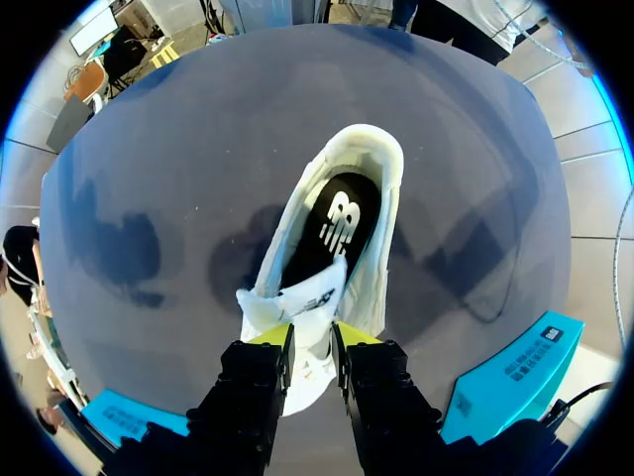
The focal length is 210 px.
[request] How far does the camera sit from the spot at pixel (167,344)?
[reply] 21.7 cm
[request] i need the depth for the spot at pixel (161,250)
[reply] 21.3 cm
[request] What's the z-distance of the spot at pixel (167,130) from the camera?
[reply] 20.8 cm
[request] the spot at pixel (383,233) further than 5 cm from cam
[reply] yep
